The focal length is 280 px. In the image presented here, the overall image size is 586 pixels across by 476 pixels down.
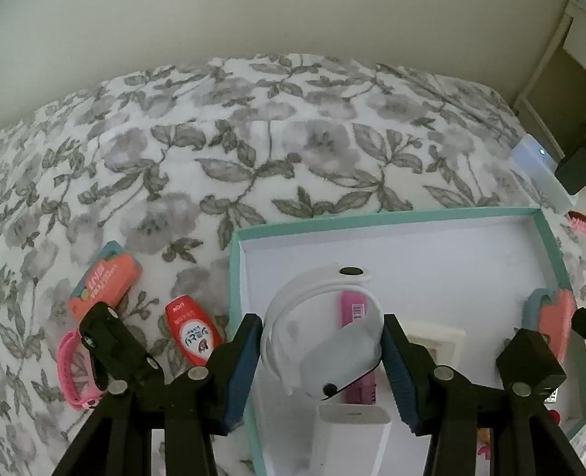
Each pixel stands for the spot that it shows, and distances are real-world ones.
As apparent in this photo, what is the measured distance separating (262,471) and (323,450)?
0.124ft

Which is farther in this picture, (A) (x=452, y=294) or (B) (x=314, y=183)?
(B) (x=314, y=183)

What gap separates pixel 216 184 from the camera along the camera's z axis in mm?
231

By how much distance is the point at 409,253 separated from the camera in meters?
0.199

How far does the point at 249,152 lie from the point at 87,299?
188 mm

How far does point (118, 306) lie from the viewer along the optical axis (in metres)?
0.181

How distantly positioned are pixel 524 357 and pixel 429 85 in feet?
1.201

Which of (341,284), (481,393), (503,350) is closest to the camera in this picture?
(481,393)

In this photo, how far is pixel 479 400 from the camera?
57mm

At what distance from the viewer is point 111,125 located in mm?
279

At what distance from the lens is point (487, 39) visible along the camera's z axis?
29.6 centimetres

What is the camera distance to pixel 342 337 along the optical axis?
0.108 meters

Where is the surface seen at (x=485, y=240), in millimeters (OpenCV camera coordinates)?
(172, 1, 206)

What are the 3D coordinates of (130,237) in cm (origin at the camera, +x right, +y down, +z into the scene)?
(-13.9, -0.2, 20.8)

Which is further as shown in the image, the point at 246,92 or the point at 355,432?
the point at 246,92

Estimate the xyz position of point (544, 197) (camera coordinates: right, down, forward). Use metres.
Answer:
(0.319, -0.058, 0.243)

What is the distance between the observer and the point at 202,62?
1.102 ft

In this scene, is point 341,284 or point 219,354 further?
point 341,284

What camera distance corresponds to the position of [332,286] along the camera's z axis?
117 millimetres

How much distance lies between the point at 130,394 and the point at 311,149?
0.235 meters

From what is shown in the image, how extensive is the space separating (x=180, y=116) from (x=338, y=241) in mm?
228

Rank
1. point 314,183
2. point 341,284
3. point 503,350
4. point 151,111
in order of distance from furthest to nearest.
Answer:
1. point 151,111
2. point 314,183
3. point 503,350
4. point 341,284

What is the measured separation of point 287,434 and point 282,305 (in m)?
0.101
